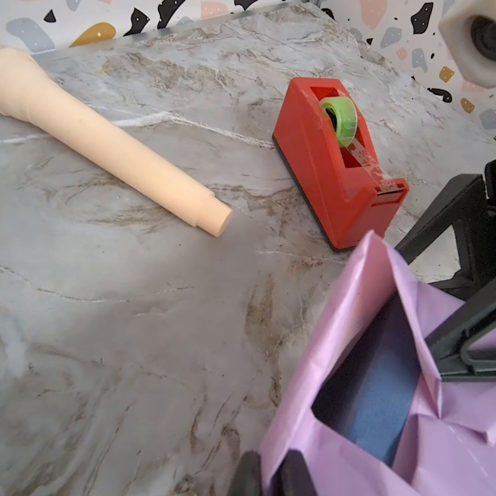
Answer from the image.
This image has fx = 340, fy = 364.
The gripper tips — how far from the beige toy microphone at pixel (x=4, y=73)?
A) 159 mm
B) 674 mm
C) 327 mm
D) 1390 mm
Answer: C
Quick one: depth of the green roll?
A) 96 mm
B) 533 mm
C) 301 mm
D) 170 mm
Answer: C
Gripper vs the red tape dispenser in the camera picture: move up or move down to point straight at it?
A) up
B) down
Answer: A
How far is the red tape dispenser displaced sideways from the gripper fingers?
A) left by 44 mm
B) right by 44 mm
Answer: B
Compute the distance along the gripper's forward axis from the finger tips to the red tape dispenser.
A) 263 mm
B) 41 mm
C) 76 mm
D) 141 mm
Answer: A
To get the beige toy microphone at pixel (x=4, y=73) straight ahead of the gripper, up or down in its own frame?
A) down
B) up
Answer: B
